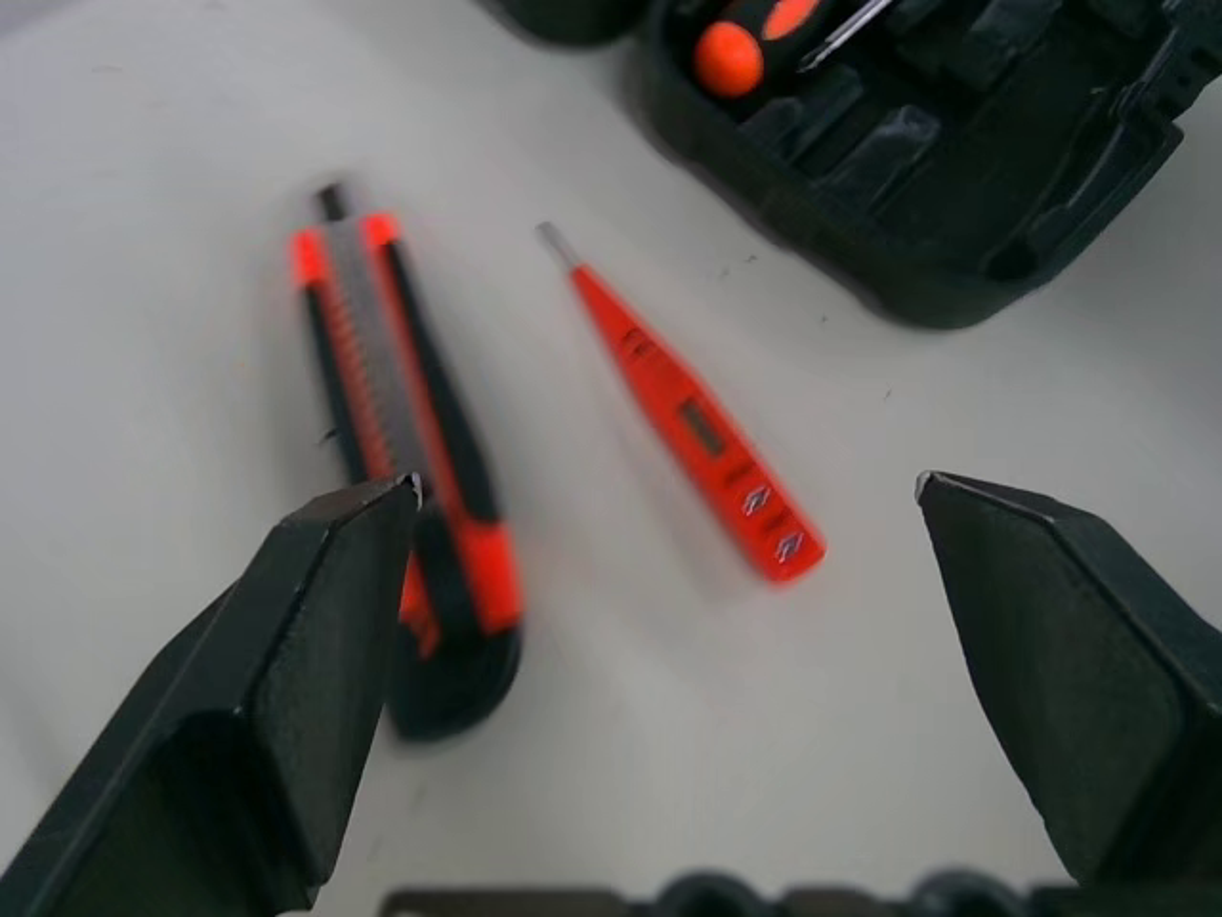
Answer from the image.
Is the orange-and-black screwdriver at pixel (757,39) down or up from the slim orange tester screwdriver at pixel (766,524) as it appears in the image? Up.
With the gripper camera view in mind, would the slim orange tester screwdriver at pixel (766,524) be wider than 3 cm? No.
